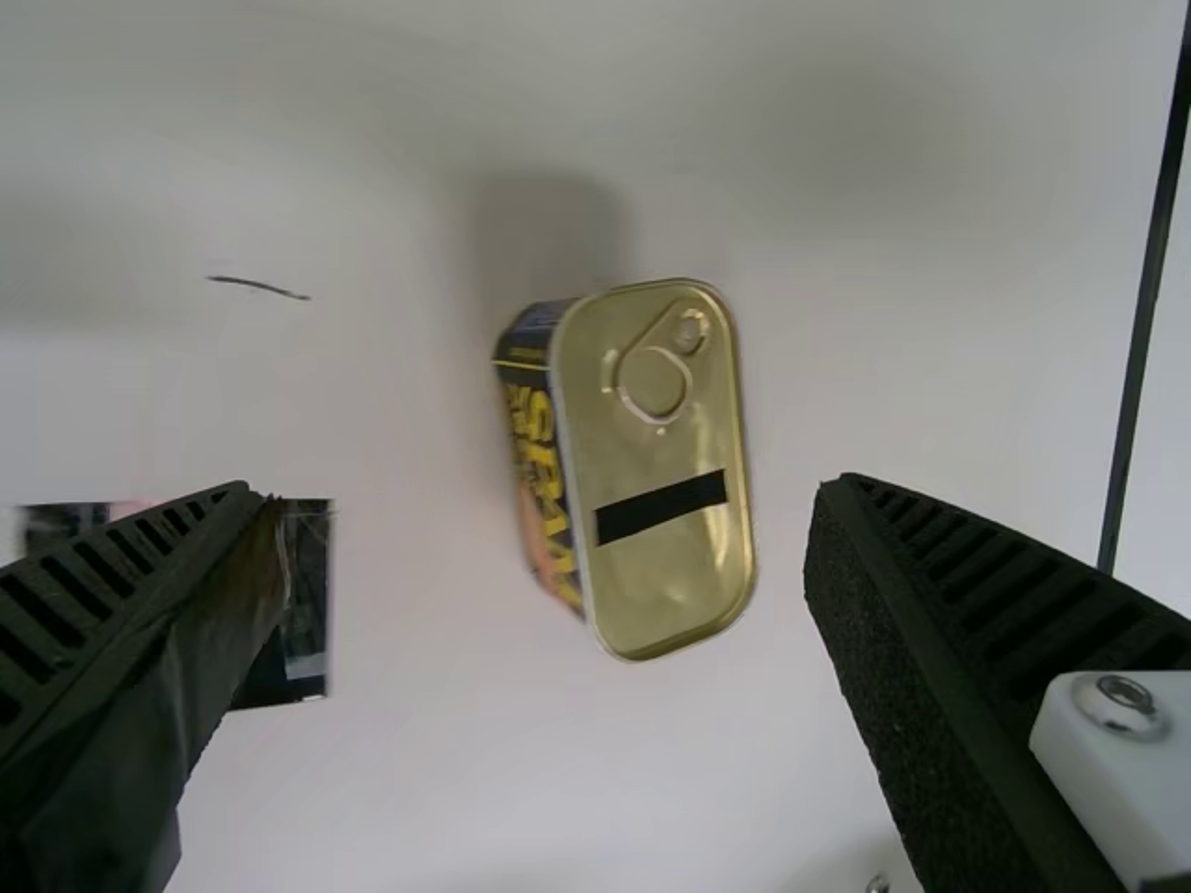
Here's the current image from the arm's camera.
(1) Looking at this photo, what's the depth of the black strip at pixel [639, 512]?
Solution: 174 mm.
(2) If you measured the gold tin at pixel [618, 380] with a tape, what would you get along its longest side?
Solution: 91 mm.
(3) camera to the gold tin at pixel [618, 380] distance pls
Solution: 165 mm.
